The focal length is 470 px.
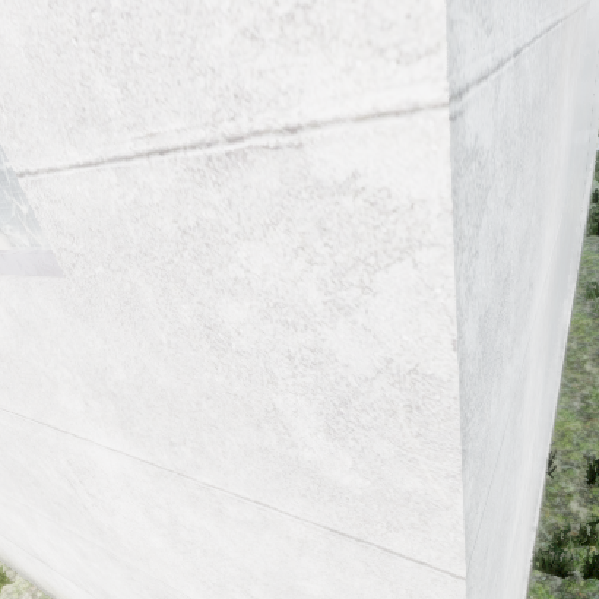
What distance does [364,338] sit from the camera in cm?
117

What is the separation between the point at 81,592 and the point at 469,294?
17.8 feet

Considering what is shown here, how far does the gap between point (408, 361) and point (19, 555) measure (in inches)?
254

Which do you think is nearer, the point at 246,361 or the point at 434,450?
the point at 434,450

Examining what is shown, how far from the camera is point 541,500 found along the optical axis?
18.4 feet

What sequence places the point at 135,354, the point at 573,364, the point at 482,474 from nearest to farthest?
1. the point at 482,474
2. the point at 135,354
3. the point at 573,364

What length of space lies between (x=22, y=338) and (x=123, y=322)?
2.82 ft

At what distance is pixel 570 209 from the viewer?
484cm

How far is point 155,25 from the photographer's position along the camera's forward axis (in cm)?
104

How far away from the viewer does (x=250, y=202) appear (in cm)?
114

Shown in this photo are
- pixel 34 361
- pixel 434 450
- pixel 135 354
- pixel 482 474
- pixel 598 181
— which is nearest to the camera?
pixel 434 450

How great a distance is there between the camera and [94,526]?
3.15 metres

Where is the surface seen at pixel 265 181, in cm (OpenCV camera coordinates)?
(-8, -27, 109)

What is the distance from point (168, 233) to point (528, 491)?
3400 millimetres

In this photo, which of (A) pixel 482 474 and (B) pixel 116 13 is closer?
(B) pixel 116 13

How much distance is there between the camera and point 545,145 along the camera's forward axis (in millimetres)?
2273

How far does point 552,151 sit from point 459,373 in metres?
2.03

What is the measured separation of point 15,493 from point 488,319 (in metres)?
4.24

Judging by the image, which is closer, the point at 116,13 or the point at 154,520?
the point at 116,13

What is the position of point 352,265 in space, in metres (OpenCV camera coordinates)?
(0.12, -0.07, 1.09)

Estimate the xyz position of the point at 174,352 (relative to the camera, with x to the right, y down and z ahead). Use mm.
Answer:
(-441, 191, 1601)

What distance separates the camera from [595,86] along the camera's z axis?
307 inches

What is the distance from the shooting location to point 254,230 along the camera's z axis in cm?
117
